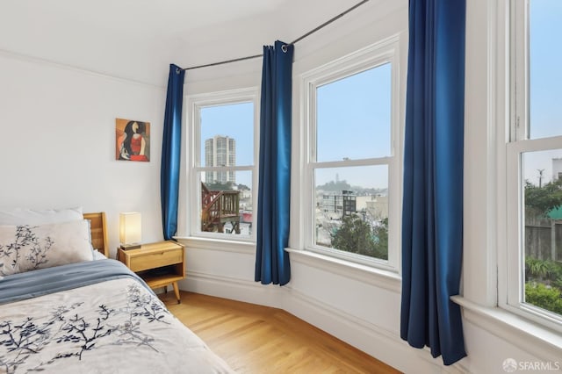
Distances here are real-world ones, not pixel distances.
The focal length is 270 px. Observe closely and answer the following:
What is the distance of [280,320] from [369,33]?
7.75 feet

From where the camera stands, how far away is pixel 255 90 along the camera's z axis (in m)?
2.72

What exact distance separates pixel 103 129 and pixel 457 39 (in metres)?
2.97

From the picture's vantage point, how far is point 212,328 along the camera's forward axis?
219 centimetres

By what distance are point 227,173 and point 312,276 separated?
1401 mm

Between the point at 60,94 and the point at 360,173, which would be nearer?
the point at 360,173

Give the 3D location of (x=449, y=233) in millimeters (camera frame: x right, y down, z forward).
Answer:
(866, 238, 1373)

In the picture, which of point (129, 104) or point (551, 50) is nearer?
point (551, 50)

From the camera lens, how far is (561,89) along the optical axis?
44.2 inches

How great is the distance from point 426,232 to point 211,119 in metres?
2.43

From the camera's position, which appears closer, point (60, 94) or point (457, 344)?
point (457, 344)

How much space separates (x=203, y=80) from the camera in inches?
115

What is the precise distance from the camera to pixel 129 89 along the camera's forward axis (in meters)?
2.78

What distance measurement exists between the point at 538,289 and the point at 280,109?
80.4 inches

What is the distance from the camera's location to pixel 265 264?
2418mm

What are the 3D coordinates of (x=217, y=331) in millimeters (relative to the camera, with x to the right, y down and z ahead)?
(-514, 1167, 2152)

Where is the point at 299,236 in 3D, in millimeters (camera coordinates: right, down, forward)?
(162, 446, 2396)

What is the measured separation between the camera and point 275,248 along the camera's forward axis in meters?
2.42

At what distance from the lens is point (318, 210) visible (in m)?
2.38

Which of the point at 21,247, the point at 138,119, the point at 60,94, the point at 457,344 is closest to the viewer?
the point at 457,344

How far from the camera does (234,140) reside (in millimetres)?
2898

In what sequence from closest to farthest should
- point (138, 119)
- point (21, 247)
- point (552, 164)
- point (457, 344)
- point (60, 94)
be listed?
point (552, 164) → point (457, 344) → point (21, 247) → point (60, 94) → point (138, 119)

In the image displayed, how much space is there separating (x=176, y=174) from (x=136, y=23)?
1542mm
